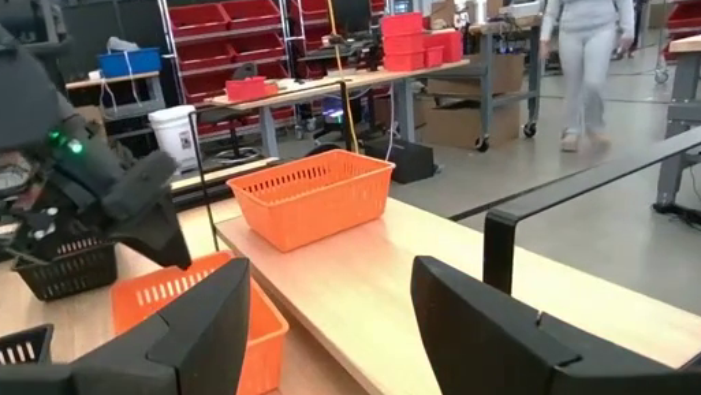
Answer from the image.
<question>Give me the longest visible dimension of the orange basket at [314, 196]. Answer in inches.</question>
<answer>about 6.3 inches</answer>
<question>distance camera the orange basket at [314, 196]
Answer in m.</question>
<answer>about 0.436 metres</answer>
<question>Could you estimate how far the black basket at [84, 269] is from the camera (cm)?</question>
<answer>about 49.5 centimetres</answer>
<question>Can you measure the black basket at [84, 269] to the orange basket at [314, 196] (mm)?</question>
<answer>about 274 millimetres</answer>
